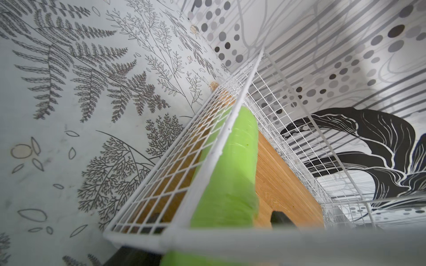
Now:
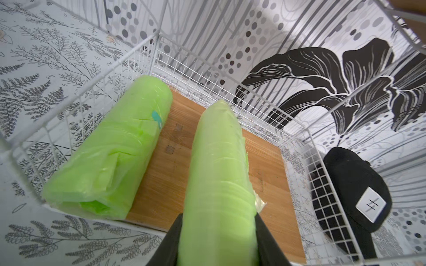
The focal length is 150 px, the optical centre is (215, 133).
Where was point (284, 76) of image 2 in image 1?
[346, 131]
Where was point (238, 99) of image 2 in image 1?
[287, 132]
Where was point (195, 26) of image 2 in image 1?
[280, 48]
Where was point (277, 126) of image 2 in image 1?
[314, 173]
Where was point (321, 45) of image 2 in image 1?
[405, 117]
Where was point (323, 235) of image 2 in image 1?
out of view
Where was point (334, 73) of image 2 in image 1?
[402, 149]
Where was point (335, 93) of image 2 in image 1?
[391, 167]
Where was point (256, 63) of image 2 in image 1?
[324, 107]
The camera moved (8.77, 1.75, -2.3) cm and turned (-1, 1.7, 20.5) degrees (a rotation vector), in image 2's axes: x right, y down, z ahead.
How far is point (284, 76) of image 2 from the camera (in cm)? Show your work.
In image 1: (346, 131)
Lens distortion: small
Corrected for the turn = (346, 131) rotated by (1, -1.7, -20.5) degrees = (330, 85)
Disparity in x = 330 − 284 = 46 px
Pixels from centre = 330 − 215 = 115 px
Depth = (focal length × move right − pixels from centre × move ahead) / disparity = (150 × 8.77 − 115 × (-2.3)) / 46 = (1315.5 − (-264.5)) / 46 = 1580 / 46 = 34.3 cm
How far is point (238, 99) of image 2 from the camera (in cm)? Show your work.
In image 1: (287, 132)
Lens distortion: small
Corrected for the turn = (287, 132) rotated by (1, -1.7, -20.5) degrees = (277, 105)
Disparity in x = 277 − 238 = 39 px
Pixels from centre = 277 − 215 = 62 px
Depth = (focal length × move right − pixels from centre × move ahead) / disparity = (150 × 8.77 − 62 × (-2.3)) / 39 = (1315.5 − (-142.6)) / 39 = 1458.1 / 39 = 37.4 cm
